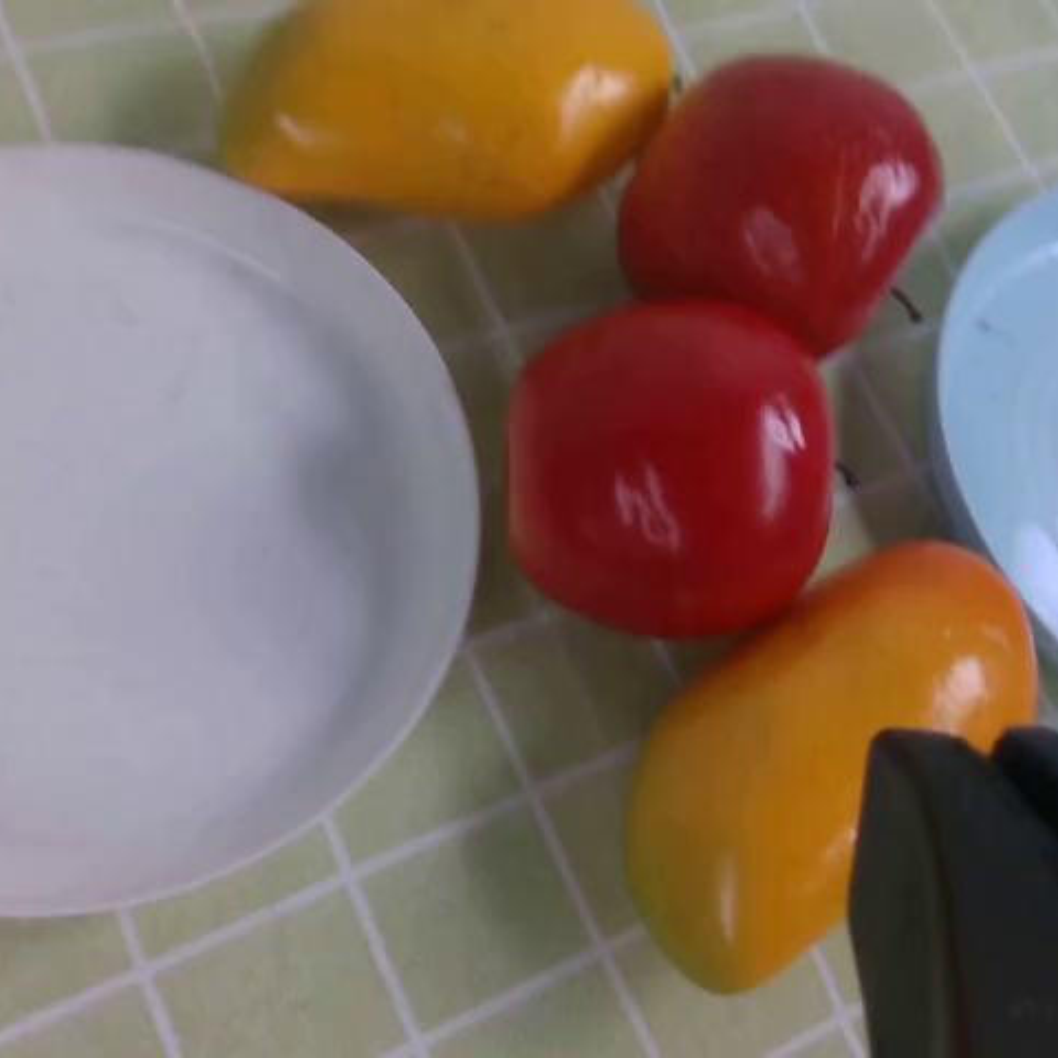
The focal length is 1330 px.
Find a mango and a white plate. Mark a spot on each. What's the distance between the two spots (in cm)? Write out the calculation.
Mango: at (918, 638), depth ~ 29.2 cm
White plate: at (124, 494), depth ~ 32.0 cm
Difference in the image plane ~ 18.4 cm
Depth difference = 32.0 - 29.2 = 2.8 cm
Distance = sqrt(difference in the image plane**2 + depth difference**2) = sqrt(18.4**2 + 2.8**2) = 18.6 cm
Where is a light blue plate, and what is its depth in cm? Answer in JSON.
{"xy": [1054, 457], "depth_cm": 37.9}
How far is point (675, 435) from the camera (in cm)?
28.1
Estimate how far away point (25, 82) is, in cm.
36.0
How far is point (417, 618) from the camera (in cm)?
32.1
